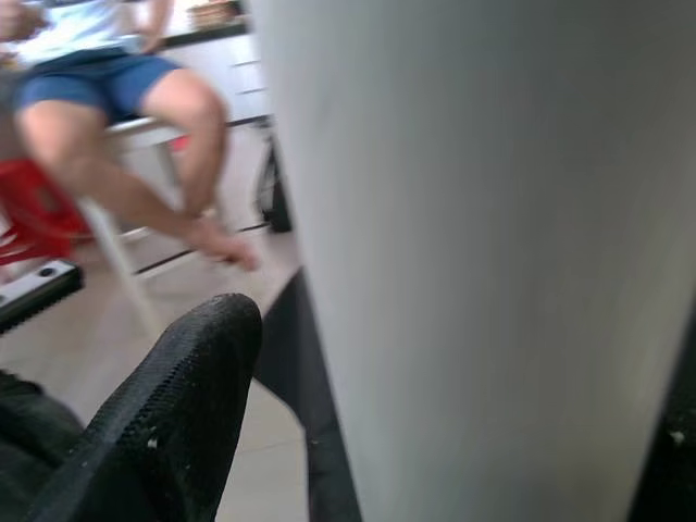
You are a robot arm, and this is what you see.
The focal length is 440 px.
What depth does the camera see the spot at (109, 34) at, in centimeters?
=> 99.3 cm
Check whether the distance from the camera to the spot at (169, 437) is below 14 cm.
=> Yes
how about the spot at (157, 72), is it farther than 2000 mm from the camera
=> No
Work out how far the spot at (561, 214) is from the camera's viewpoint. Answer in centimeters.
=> 4.5 cm
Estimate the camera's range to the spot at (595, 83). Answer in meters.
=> 0.041 m
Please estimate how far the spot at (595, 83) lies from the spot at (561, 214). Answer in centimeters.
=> 1.3 cm
